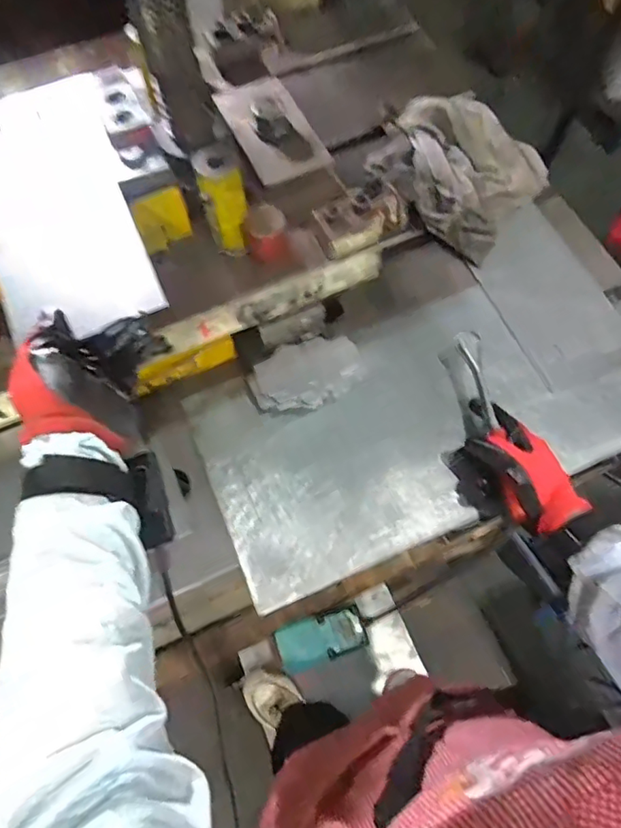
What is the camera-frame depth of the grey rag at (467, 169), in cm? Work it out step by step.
Edges: (397, 115), (508, 216)
True size parallel to the image plane ≈ 20.0 cm
Apparent size = √((508 - 397)² + (216 - 115)²) = 150 px
Focal length ≈ 540 px
Distance = focal length × true size / apparent size = 540 × 20.0 / 150 = 72.0 cm
